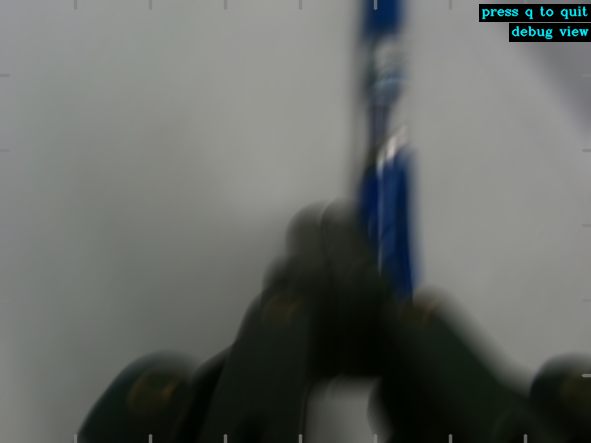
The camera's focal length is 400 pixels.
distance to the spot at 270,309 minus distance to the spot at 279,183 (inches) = -1.8
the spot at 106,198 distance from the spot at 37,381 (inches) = 2.2
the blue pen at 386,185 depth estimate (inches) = 4.5
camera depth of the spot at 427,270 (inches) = 4.4
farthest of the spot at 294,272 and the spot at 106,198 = spot at 106,198
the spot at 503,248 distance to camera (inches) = 4.5
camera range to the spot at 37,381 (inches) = 4.4
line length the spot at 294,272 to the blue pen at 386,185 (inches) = 2.0
